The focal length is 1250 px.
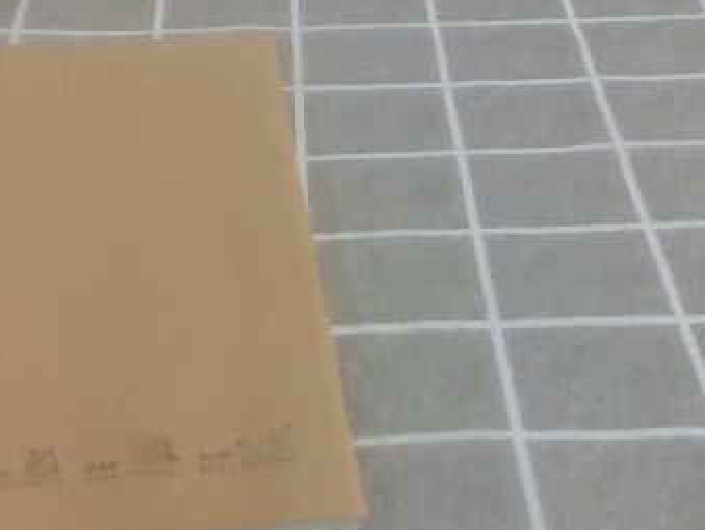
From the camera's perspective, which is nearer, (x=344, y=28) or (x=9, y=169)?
(x=9, y=169)

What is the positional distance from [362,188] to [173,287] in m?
0.08

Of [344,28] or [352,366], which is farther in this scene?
[344,28]

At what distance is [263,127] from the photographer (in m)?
0.40

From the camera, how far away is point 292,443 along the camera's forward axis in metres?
0.30

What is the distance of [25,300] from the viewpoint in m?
0.34

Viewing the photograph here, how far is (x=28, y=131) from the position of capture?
400 mm

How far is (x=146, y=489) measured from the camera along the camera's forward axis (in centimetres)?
28.8

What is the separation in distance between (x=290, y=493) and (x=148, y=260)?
95 millimetres

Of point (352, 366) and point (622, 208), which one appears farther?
point (622, 208)

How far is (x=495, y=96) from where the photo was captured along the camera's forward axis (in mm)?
428

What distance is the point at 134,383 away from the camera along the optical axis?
1.027 feet

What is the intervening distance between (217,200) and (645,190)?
0.13m

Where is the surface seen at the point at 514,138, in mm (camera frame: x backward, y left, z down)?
(-409, -52, -41)

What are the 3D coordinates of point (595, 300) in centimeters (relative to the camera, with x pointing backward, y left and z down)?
(-34.6, -6.7, 1.0)

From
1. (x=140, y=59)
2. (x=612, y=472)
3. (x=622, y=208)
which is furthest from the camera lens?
(x=140, y=59)

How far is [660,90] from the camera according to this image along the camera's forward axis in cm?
42.8

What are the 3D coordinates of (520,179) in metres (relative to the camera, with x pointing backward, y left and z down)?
(-0.390, -0.052, -0.026)

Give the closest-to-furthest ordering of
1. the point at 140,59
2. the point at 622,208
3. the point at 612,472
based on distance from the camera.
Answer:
the point at 612,472, the point at 622,208, the point at 140,59

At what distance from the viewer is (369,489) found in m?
0.29

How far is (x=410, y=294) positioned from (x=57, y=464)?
0.361ft

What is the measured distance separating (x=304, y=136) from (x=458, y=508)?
0.537 feet

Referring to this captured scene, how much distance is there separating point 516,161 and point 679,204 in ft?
0.17
